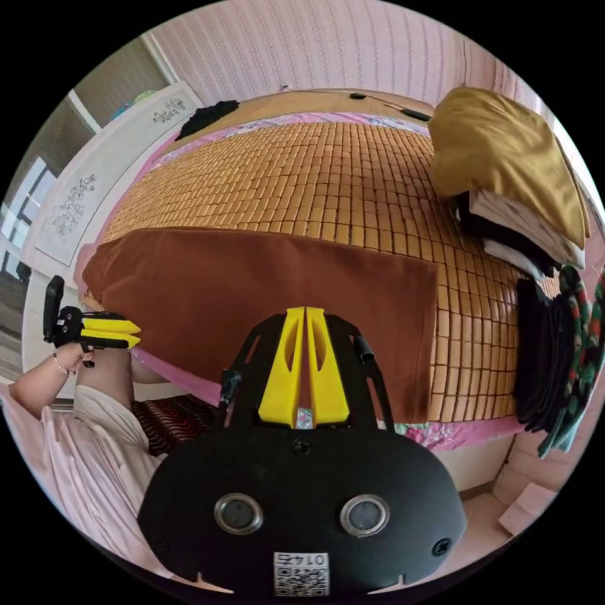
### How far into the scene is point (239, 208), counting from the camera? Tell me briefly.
Roughly 36.7 centimeters from the viewpoint.

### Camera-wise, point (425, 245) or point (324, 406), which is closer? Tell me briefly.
Point (324, 406), by the look of it.

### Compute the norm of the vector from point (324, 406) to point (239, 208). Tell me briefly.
44.6 centimeters

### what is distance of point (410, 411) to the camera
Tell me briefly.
21.0 centimeters, roughly.

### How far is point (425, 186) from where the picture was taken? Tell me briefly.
Somewhere near 31.6 centimeters.

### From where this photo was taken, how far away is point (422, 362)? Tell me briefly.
Estimated at 22.1 centimeters.

